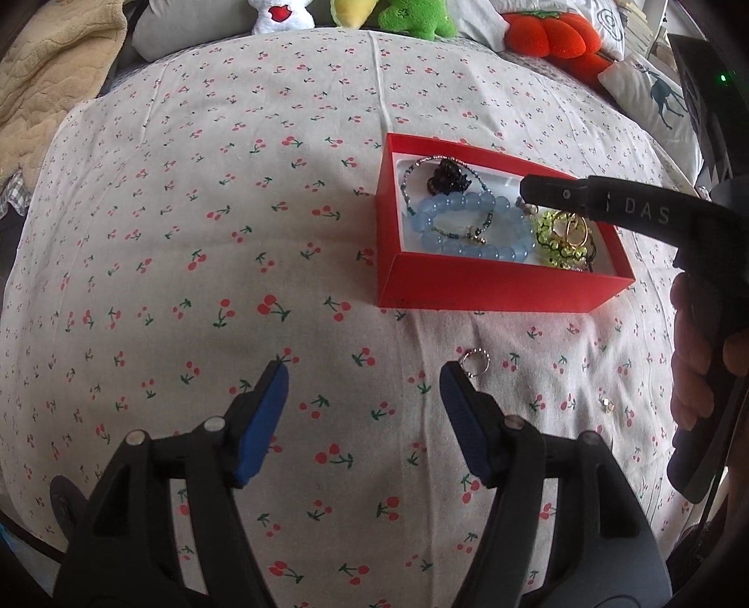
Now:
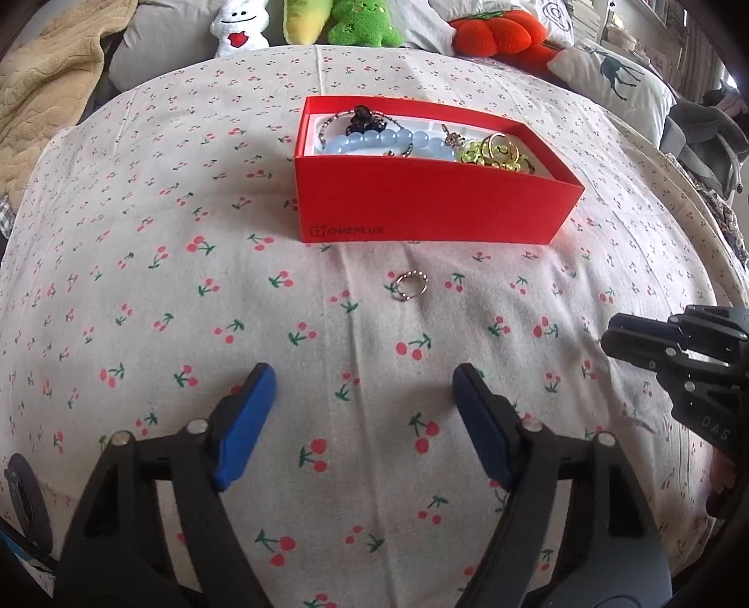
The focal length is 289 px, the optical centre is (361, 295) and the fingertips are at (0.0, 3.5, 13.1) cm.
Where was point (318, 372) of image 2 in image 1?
[393, 442]
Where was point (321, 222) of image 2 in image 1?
[403, 297]
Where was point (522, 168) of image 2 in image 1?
[587, 251]
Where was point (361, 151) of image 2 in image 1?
[448, 220]
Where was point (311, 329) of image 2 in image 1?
[391, 407]
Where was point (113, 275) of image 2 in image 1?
[168, 325]
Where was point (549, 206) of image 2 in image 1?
[602, 293]
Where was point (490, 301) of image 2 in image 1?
[535, 381]
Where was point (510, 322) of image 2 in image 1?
[546, 399]
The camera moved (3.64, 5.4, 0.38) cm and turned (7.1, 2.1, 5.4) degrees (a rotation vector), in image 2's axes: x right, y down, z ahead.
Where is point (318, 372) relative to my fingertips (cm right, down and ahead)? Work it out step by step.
Match in image 1: (393, 442)
Lens distortion: too large to triangulate
Estimated depth ≈ 11.2 cm
Right of the camera = (x − centre x) × depth / focal length = (318 − 361) × 11.2 / 289 = -1.7 cm
Down from the camera = (y − centre y) × depth / focal length = (372 − 295) × 11.2 / 289 = 3.0 cm
Offset = (right, down, depth) − fingertips = (-1.7, 3.0, 11.2) − (0.0, 3.5, 13.1) = (-1.7, -0.5, -1.9) cm
If I closed now, would that point be between the fingertips? yes
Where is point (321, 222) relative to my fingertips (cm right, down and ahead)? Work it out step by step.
Match in image 1: (403, 297)
Lens distortion: small
Corrected for the turn = (403, 297) rotated by (-7.1, -2.1, -5.4) degrees = (394, 329)
Parallax in y = 329 − 222 = 107 px
Pixels from centre = 329 − 295 = 34 px
Depth = (focal length × move down − pixels from centre × move ahead) / parallax = (289 × 5.4 − 34 × 0.38) / 107 = (1560.6 − 12.92) / 107 = 1547.68 / 107 = 14.5 cm
Right of the camera ≈ -2.1 cm
Down from the camera ≈ -3.8 cm
Offset = (right, down, depth) − fingertips = (-2.1, -3.8, 14.5) − (0.0, 3.5, 13.1) = (-2.1, -7.3, 1.4) cm
If I closed now, would that point be between the fingertips? no
